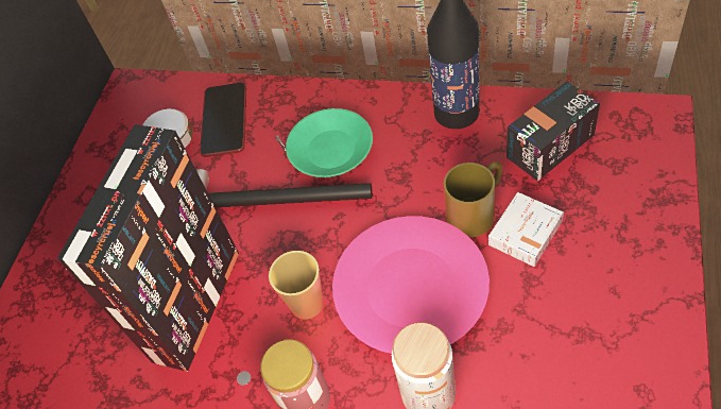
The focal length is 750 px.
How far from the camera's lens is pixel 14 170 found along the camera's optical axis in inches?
47.40

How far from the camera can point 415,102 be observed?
128.4 centimetres

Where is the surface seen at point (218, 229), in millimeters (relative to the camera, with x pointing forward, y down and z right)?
(1074, 37, -204)

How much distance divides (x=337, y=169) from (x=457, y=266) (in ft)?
0.859

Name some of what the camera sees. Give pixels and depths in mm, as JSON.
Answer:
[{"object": "box", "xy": [551, 130], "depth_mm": 1113}, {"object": "cup", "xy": [295, 279], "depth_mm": 1079}, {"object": "plate", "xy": [410, 280], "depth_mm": 1086}]

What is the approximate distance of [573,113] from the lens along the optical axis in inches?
44.29

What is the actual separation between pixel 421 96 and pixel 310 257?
0.407 m

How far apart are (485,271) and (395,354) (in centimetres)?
24.7

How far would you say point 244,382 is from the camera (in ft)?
3.392

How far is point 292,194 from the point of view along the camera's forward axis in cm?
117.8

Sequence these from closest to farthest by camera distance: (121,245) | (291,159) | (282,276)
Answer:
(121,245) < (282,276) < (291,159)

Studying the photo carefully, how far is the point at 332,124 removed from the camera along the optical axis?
126.9 cm

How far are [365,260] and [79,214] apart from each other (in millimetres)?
501

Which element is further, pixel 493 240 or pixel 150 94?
pixel 150 94

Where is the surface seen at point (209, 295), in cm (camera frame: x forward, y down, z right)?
(108.3, 13.2, -21.7)

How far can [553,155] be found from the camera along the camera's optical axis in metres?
1.138

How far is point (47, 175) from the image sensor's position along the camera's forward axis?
1288 mm

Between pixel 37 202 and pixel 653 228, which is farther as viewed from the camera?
pixel 37 202
